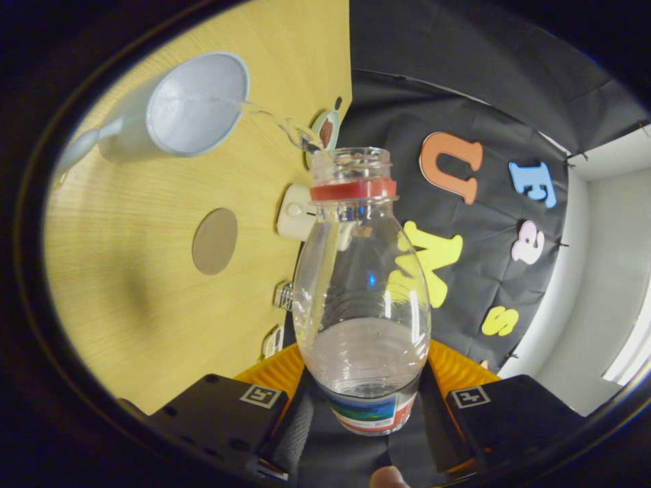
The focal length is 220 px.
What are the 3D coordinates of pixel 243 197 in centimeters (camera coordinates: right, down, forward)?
(-15.0, -9.5, 37.5)

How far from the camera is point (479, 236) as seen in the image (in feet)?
2.620

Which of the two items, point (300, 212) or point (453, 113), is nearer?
point (300, 212)

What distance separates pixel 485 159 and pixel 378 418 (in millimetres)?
1133

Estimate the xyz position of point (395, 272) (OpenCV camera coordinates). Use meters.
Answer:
(0.026, 0.012, 0.079)

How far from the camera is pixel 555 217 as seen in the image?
0.765m

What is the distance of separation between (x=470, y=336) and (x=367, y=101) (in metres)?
1.358

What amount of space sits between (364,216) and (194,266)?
0.291m

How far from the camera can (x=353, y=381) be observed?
0.082m

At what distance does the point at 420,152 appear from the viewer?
0.771 metres

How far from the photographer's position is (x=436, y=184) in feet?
2.565

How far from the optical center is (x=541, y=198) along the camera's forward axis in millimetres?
766

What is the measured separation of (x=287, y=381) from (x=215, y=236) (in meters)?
0.294

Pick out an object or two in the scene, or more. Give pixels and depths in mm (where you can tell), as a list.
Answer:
- thin stream (272, 122): 362 mm
- cream-coloured box (296, 211): 451 mm
- single yellow wooden table (124, 319)

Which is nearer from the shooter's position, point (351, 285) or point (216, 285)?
point (351, 285)

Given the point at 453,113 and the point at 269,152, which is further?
the point at 453,113

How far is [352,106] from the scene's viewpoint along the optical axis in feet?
2.542

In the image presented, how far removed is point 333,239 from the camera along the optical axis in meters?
0.084
